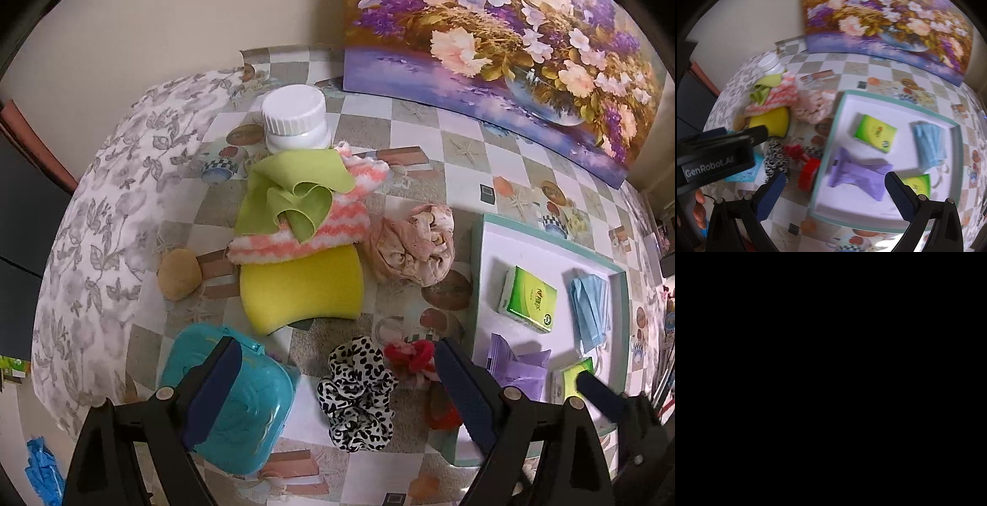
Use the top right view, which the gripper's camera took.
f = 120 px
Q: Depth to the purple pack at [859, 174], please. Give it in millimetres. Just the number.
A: 151
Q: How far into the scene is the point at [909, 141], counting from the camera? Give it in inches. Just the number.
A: 7.8
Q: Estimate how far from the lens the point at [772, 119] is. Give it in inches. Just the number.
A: 8.5
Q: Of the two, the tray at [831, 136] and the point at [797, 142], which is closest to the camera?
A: tray at [831, 136]
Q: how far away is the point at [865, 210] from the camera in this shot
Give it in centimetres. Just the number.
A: 16.7
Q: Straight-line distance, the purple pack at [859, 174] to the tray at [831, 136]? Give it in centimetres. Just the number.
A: 7.5
